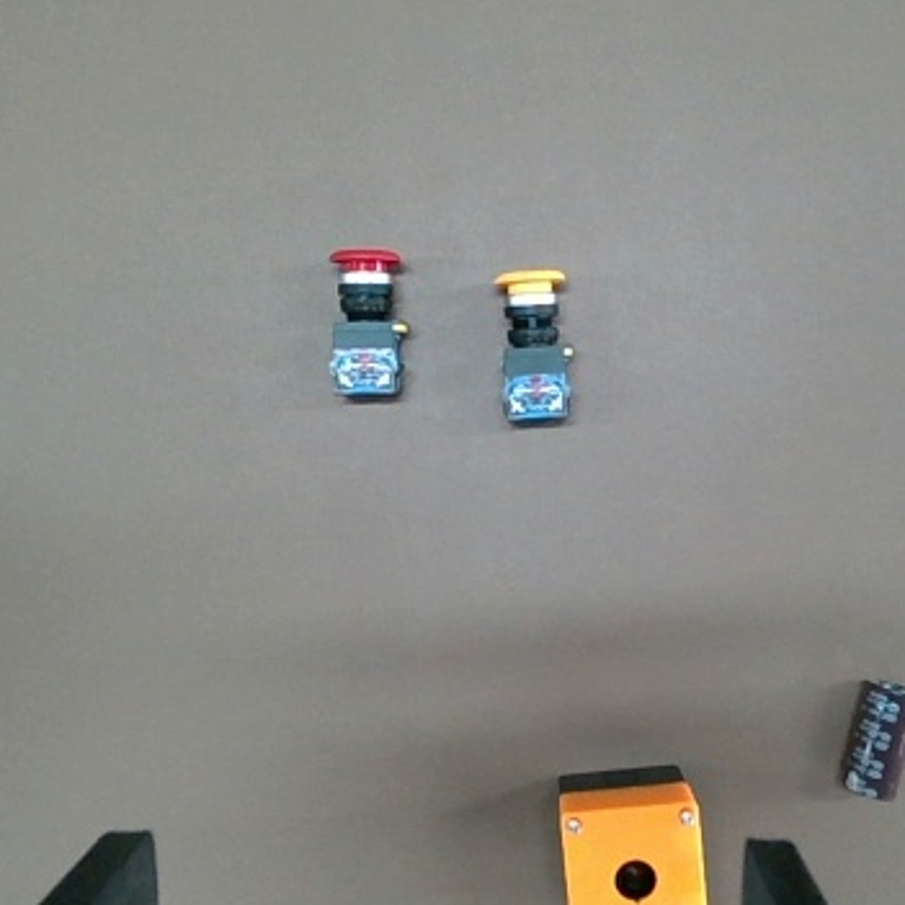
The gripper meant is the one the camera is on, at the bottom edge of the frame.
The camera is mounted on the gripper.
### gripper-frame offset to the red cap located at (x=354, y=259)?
left: 0.077 meters, up: 0.146 meters, forward: 0.392 meters

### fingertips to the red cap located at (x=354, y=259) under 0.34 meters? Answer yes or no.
no

